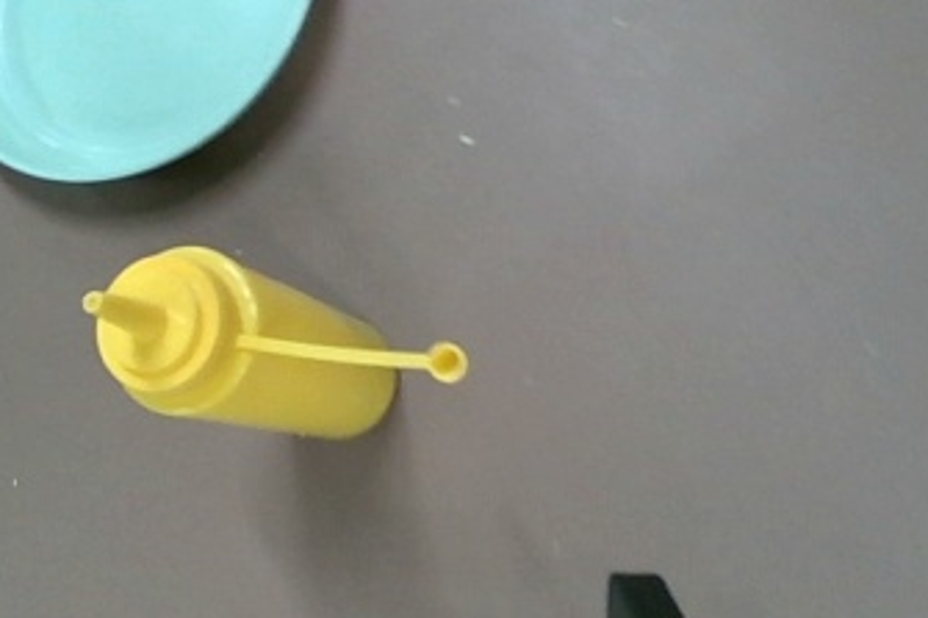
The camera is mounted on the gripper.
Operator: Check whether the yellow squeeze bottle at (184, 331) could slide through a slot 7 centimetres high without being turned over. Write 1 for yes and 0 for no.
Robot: 0
